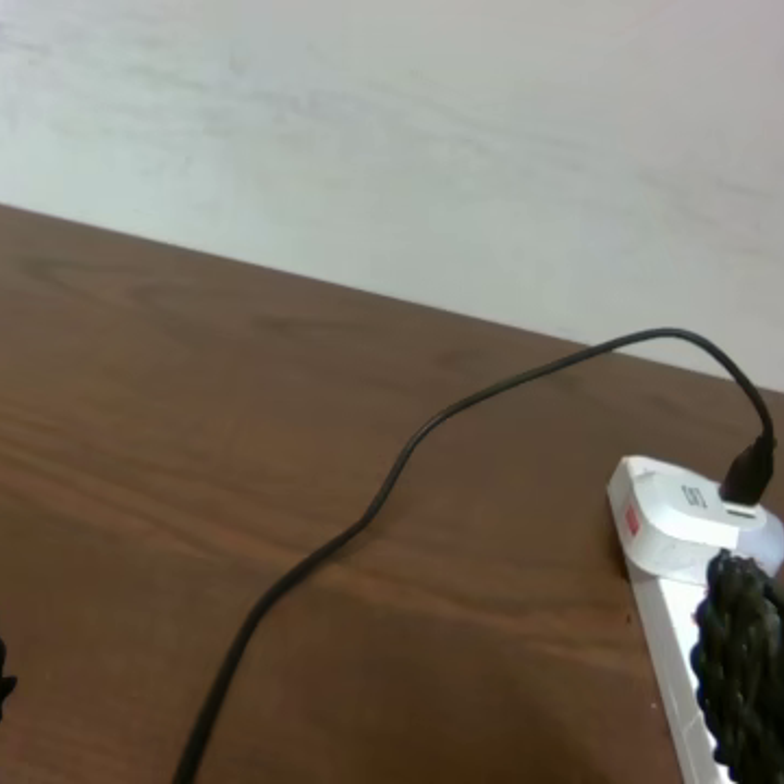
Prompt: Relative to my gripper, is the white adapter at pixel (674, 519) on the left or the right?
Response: right

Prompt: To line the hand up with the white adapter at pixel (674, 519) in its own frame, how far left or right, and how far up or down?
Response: 0.152 m to the right, 0.116 m down

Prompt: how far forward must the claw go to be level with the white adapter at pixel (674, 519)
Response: 0.196 m

